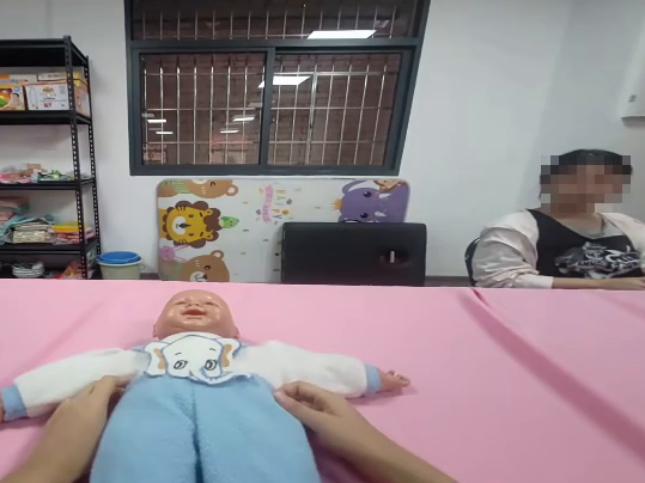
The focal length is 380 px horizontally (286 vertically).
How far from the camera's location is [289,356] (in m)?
0.486

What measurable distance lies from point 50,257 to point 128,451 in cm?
220.7

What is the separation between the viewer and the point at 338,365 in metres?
0.503

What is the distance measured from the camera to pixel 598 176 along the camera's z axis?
1.515 m

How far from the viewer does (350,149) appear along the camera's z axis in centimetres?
291.6

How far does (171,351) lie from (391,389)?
28.5 cm

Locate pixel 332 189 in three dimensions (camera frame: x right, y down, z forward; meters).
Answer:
(0.049, -0.441, 2.645)

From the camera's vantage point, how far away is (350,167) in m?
2.869

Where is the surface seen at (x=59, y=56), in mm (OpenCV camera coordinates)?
(-1193, -1189, 1489)

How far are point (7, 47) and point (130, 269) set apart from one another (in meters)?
1.715

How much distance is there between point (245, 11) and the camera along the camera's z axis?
217.7cm

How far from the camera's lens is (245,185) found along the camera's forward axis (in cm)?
236.4

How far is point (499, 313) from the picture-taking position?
0.852m

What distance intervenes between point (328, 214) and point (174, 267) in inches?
43.83

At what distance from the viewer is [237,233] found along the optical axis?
2399 millimetres

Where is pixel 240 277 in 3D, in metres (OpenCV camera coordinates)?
(-0.523, 0.326, 2.537)
